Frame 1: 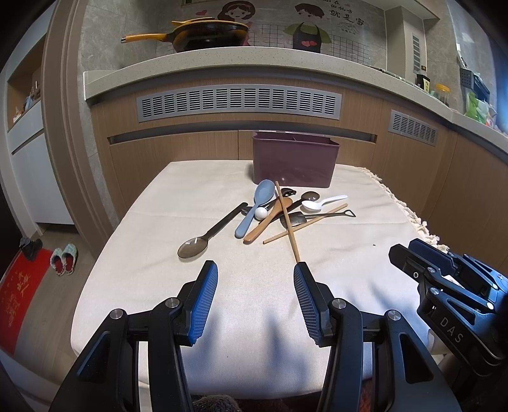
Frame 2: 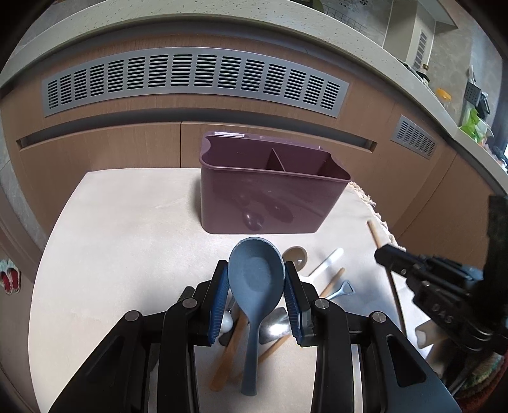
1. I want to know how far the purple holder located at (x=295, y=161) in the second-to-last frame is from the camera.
It's roughly 0.390 m from the lens.
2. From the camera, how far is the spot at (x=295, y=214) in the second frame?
0.250 m, roughly.
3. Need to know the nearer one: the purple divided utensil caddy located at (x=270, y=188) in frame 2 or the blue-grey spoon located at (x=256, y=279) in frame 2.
It looks like the blue-grey spoon is nearer.
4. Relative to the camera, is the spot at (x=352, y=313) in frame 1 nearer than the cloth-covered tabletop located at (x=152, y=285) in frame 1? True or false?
true
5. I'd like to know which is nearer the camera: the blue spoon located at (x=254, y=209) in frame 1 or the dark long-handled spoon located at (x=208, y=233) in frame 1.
The dark long-handled spoon is closer to the camera.
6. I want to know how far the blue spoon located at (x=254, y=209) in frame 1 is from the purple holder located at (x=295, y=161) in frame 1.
Around 0.145 m.
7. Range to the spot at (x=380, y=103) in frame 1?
The spot at (x=380, y=103) in frame 1 sits about 0.438 m away.
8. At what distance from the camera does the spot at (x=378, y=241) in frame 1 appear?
Its depth is about 0.280 m.
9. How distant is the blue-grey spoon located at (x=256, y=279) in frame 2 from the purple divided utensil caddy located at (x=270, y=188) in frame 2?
Close to 0.127 m.
